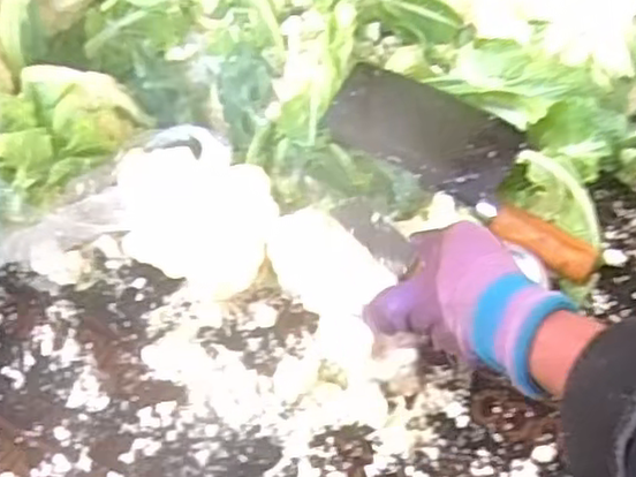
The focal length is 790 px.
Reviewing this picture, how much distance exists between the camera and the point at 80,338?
596mm

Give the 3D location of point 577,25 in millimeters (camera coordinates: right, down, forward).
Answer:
(231, -189, 694)

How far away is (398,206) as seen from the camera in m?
0.660

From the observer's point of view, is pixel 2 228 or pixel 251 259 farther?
pixel 251 259

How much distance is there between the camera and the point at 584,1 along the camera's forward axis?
2.308ft

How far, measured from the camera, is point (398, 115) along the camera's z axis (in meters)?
0.710

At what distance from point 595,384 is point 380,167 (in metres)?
0.342

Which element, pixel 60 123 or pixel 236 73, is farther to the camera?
pixel 236 73

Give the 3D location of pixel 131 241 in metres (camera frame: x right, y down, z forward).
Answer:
(-0.151, 0.002, 0.642)

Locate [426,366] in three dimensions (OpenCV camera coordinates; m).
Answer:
(0.079, 0.094, 0.572)

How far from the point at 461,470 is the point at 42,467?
277 mm

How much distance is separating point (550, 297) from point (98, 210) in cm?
34.4

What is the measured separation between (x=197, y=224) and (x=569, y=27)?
0.370 m

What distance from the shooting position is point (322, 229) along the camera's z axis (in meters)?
0.620

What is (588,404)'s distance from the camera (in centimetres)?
37.9

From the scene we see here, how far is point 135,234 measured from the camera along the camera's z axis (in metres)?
0.643

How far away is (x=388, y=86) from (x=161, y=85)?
0.716 feet

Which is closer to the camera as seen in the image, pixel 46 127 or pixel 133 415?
pixel 133 415

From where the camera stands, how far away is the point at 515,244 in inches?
24.44

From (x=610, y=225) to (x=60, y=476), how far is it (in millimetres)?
482

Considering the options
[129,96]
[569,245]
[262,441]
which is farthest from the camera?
[129,96]

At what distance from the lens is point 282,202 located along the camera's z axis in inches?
26.72

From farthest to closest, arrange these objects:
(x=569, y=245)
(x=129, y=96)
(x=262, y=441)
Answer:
(x=129, y=96)
(x=569, y=245)
(x=262, y=441)
